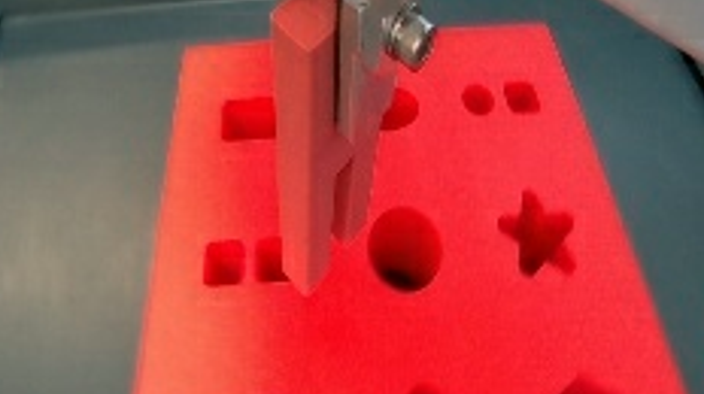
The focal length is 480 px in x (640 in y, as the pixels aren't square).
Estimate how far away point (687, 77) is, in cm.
34.0
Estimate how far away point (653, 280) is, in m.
0.269
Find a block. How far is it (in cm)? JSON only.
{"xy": [484, 377], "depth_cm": 19.8}
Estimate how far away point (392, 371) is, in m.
0.201
